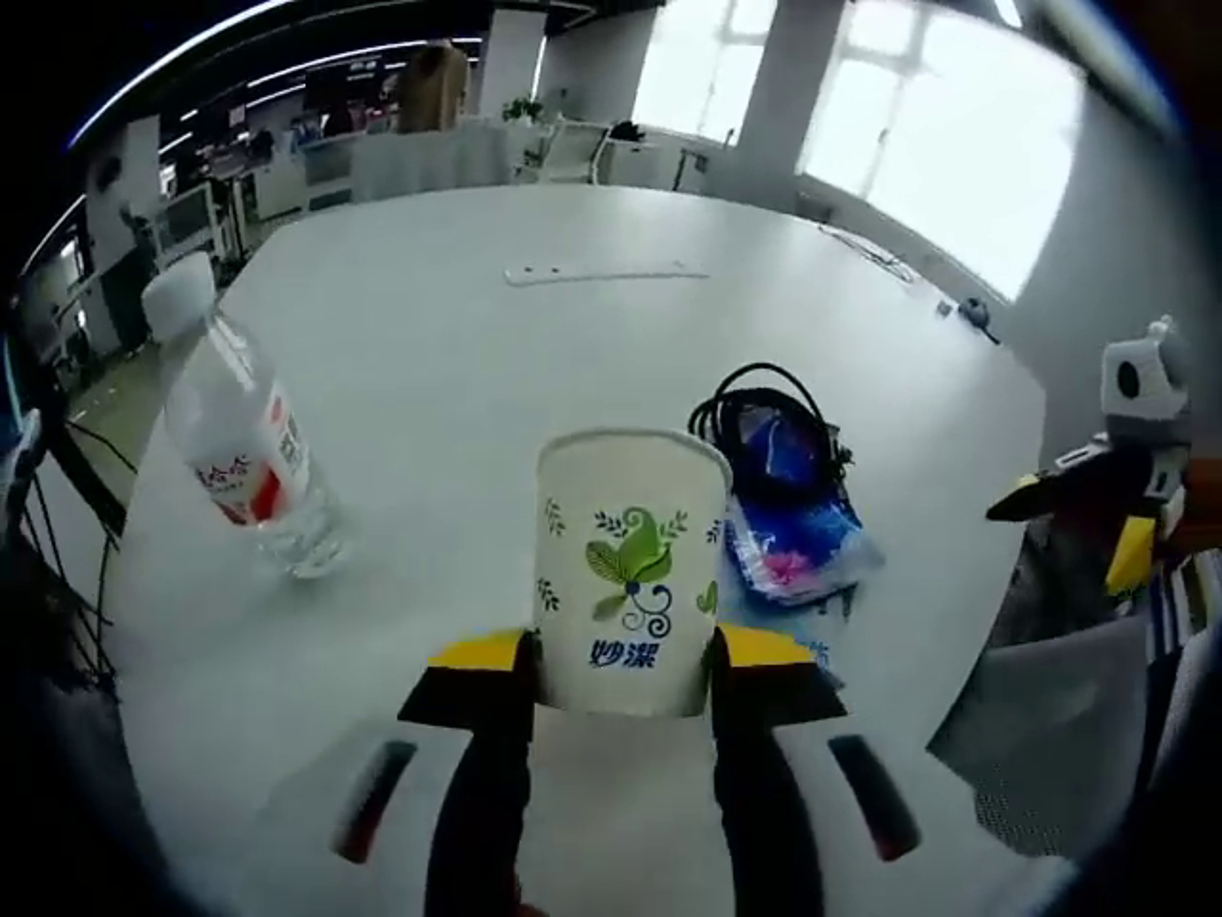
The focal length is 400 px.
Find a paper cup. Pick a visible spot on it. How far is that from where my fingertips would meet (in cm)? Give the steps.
Where the fingertips would meet: at (615, 610), depth ≈ 12.4 cm
Paper cup: at (631, 497), depth ≈ 10.7 cm
Forward = object depth − fingertip depth = 10.7 − 12.4 = -1.7 cm
Right of the fingertips ≈ 0.4 cm
Down from the fingertips ≈ -3.9 cm
Distance = √(forward² + right² + down²) = √((-1.7)² + 0.4² + (-3.9)²) = 4.3 cm
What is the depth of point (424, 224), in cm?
55.4
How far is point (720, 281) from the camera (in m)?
0.54
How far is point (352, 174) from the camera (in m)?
0.66
